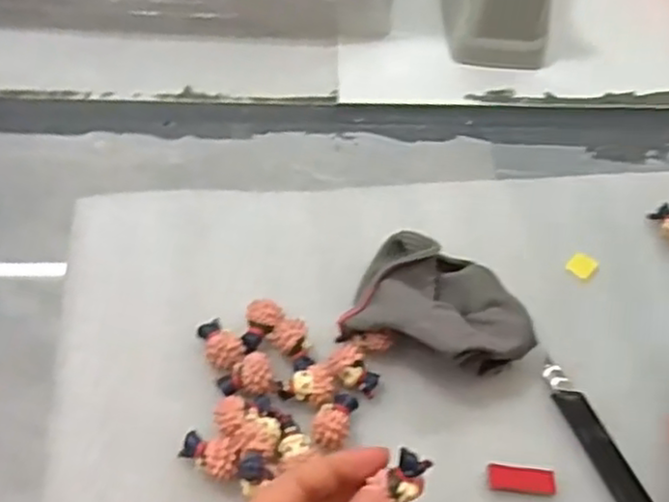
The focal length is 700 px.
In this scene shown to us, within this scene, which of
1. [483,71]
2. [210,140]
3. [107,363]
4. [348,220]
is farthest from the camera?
[483,71]

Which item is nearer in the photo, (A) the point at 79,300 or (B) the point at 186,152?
(A) the point at 79,300

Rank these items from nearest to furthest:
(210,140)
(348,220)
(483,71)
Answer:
1. (348,220)
2. (210,140)
3. (483,71)

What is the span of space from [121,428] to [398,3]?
1.298 ft

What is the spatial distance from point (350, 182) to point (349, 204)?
3.2 centimetres

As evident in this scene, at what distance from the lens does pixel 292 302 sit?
405mm

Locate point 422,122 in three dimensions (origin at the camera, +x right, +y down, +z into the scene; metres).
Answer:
(0.063, -0.092, 0.504)

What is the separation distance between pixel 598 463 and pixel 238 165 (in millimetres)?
282

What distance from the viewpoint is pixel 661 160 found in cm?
49.8

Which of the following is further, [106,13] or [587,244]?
[106,13]

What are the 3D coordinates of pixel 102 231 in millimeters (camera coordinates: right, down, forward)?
(-141, -12, 429)

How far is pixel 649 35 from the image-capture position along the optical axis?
22.93 inches

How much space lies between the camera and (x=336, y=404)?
0.367 metres

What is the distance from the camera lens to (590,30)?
56.8 cm

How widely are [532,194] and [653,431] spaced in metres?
0.164

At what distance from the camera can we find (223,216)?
43.7 cm

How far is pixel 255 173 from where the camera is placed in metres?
0.470

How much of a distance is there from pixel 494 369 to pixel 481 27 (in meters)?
0.264

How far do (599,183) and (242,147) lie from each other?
24.2cm

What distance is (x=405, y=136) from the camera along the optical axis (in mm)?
495

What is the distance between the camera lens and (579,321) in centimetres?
41.3

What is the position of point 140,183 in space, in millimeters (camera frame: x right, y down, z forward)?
(-126, -44, 459)

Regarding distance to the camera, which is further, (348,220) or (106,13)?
(106,13)
